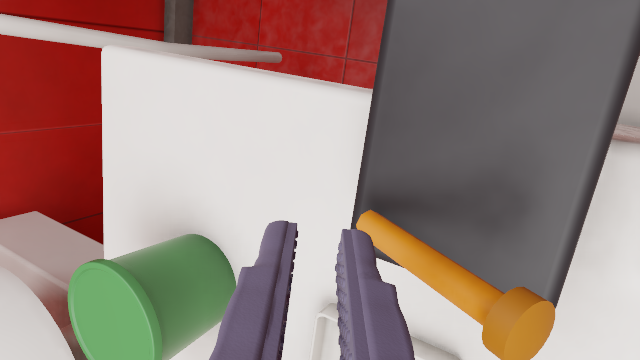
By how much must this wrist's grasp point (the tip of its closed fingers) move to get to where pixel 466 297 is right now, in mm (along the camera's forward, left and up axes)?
(12, -60, -23)

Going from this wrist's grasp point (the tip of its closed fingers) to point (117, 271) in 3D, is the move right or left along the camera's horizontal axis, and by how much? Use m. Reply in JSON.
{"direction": "left", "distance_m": 0.162}

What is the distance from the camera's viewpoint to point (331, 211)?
0.372 metres

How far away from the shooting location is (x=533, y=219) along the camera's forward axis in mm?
219

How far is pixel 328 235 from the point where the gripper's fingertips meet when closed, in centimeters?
21.3

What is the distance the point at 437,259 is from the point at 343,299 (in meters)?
0.086

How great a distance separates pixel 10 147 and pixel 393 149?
4.192 feet

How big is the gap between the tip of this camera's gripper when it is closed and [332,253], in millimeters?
217

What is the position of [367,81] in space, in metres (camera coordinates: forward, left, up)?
(1.260, -0.135, 0.279)

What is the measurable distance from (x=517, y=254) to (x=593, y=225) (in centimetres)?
8.7

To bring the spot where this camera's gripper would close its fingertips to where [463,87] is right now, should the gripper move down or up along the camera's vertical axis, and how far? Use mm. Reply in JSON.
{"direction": "up", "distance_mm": 71}

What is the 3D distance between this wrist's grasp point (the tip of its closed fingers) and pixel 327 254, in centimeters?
22.0

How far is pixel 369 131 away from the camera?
255 mm

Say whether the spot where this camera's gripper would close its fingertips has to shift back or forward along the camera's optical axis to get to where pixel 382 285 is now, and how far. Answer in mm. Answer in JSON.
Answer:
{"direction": "back", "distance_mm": 41}

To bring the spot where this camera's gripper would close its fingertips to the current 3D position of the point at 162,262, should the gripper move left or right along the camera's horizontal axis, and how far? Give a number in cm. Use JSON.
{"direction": "left", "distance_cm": 13.8}

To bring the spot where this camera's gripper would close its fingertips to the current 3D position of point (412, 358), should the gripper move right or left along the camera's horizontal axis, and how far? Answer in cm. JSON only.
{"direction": "right", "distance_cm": 2.1}

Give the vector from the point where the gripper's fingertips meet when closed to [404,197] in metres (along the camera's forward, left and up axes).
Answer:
(0.084, -0.049, 0.015)

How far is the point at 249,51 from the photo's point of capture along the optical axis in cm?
106.5

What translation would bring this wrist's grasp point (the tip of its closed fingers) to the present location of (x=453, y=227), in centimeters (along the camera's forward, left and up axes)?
(7.4, -7.3, -0.1)

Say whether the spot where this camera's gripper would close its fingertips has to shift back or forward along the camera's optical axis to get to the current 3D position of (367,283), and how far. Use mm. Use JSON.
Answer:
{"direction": "back", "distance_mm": 41}
